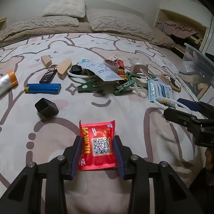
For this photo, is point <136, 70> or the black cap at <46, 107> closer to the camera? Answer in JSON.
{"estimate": "black cap at <46, 107>"}
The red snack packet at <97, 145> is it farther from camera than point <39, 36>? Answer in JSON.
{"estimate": false}
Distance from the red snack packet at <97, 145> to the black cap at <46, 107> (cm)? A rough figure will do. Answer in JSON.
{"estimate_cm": 9}
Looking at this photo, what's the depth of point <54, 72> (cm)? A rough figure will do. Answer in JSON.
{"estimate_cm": 21}
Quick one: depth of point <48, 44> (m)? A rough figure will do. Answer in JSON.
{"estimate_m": 0.37}
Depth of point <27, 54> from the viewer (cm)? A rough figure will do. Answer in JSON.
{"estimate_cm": 29}
